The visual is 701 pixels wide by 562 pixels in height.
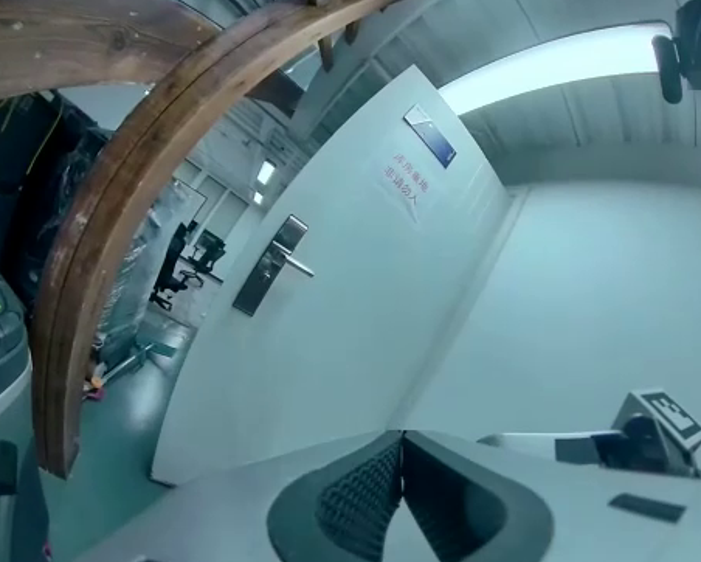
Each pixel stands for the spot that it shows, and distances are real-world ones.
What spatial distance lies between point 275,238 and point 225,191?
5419mm

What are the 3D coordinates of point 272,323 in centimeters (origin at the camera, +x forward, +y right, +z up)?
(78.1, -26.5, -13.8)

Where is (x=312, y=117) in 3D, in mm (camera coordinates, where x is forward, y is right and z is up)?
(2176, -425, 1627)

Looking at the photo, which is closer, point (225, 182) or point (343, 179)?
point (343, 179)

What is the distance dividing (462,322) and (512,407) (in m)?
0.453

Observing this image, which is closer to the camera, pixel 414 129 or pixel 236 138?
pixel 414 129

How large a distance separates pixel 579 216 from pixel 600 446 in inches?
48.95

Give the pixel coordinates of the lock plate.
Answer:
(276, 258)

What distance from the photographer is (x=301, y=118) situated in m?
2.281

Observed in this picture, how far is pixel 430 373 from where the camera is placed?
0.989 meters

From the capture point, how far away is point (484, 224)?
1085 mm

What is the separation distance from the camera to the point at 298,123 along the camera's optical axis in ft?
7.837

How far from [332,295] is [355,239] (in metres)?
0.218

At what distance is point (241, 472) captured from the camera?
0.202 ft

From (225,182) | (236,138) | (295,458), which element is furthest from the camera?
(225,182)

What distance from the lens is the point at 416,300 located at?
3.207 ft

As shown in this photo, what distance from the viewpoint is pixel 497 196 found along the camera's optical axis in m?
1.105

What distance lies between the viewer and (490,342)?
0.850 m
